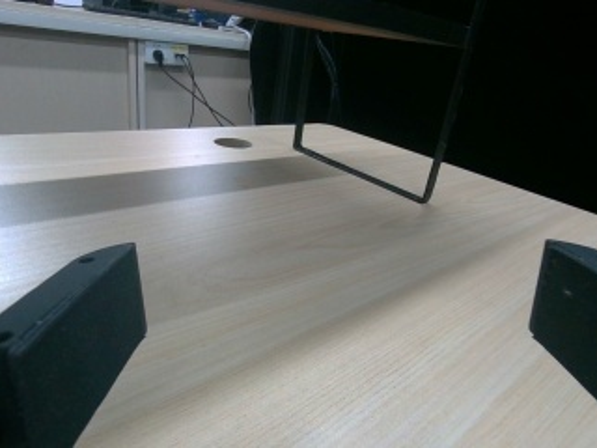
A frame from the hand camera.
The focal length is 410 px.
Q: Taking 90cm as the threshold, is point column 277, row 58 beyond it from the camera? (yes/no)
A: Yes.
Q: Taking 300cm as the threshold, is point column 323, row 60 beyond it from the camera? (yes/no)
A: No.
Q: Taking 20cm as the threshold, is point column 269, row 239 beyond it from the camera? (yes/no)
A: Yes.
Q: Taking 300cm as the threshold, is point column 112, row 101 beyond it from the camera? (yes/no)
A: No.
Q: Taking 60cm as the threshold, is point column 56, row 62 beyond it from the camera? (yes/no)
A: Yes.
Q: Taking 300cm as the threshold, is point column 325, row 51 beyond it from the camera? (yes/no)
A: No.
